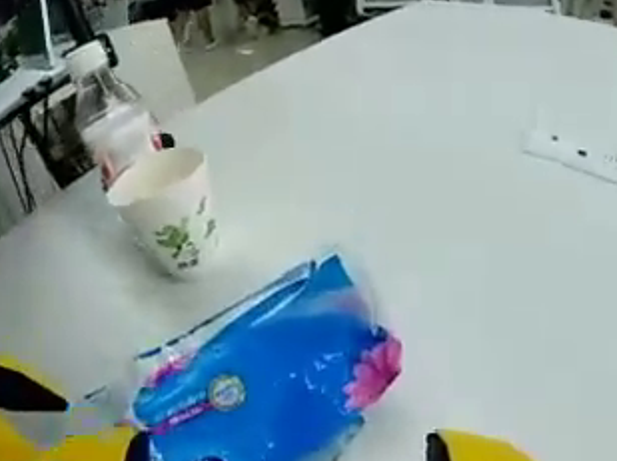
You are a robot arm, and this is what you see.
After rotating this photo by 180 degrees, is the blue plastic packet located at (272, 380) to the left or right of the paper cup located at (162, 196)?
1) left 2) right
1)
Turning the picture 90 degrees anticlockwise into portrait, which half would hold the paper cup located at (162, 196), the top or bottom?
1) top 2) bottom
2)
